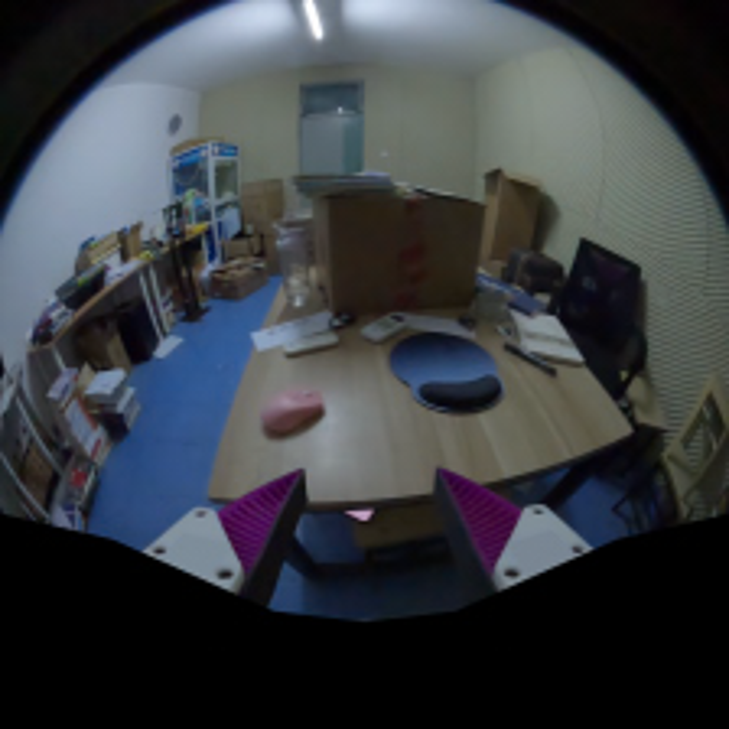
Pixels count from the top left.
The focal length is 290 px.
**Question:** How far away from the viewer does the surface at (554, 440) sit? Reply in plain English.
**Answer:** The surface at (554, 440) sits about 39.3cm away.

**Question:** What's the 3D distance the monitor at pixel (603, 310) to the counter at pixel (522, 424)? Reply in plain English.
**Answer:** Somewhere around 121.4cm.

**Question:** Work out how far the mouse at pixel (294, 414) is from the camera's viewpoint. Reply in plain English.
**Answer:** About 43.2cm.

